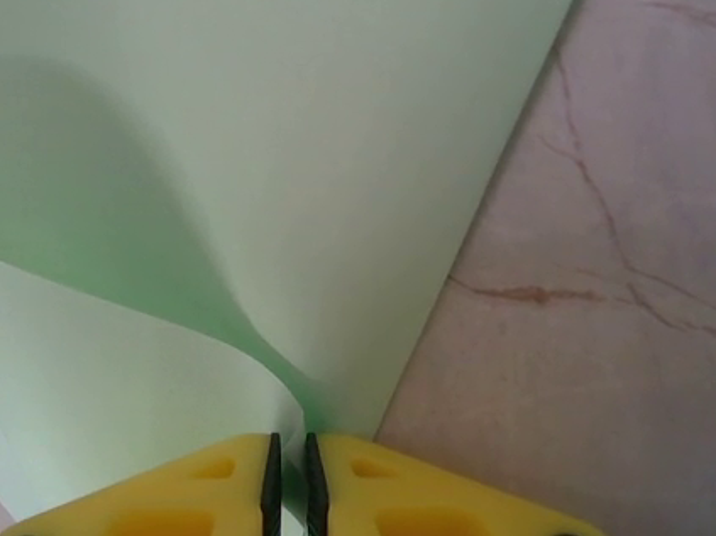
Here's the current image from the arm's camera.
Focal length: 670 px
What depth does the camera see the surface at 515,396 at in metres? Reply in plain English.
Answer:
The image puts the surface at 515,396 at a depth of 0.079 m.
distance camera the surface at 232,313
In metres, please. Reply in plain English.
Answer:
The depth of the surface at 232,313 is 0.096 m.
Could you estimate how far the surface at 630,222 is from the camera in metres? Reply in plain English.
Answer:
Looking through the camera, the surface at 630,222 is about 0.067 m away.
